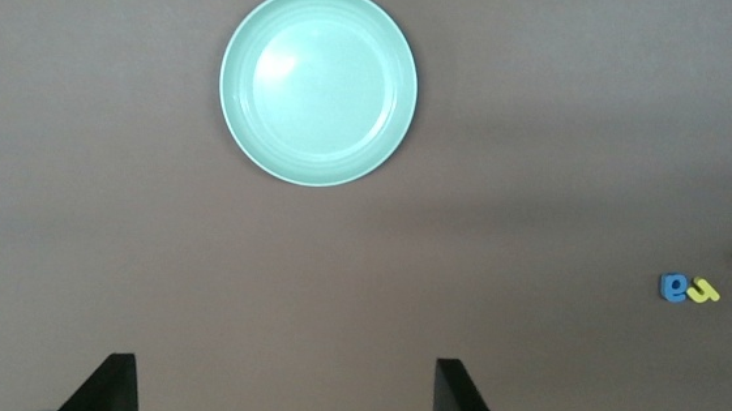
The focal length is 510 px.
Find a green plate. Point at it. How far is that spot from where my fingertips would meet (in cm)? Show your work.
Where the fingertips would meet: at (286, 383), depth ≈ 16.4 cm
Green plate: at (319, 86), depth ≈ 53.2 cm
Forward = object depth - fingertip depth = 53.2 - 16.4 = 36.8 cm
Right of the fingertips ≈ 1.1 cm
Down from the fingertips ≈ -17.3 cm
Straight-line distance = √(forward² + right² + down²) = √(36.8² + 1.1² + (-17.3)²) = 40.7 cm
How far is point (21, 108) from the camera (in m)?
0.551
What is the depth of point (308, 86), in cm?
53.2
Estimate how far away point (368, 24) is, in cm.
50.7
